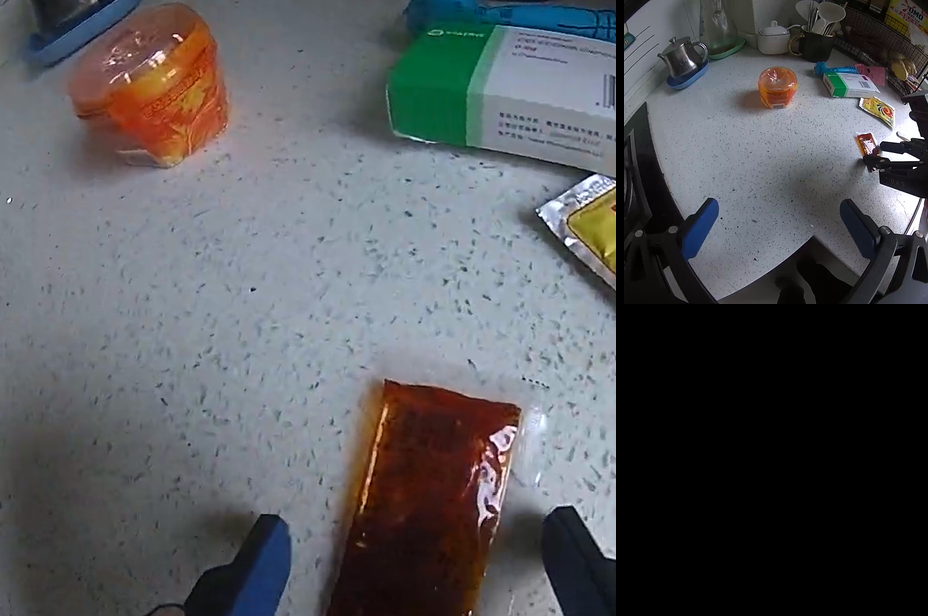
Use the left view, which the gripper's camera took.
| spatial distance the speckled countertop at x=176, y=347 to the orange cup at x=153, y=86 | 10.0cm |
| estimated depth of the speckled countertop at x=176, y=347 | 15.1cm |
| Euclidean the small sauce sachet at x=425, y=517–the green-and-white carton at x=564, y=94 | 12.9cm |
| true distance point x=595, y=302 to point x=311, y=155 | 11.0cm |
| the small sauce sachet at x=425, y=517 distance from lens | 10.4cm |
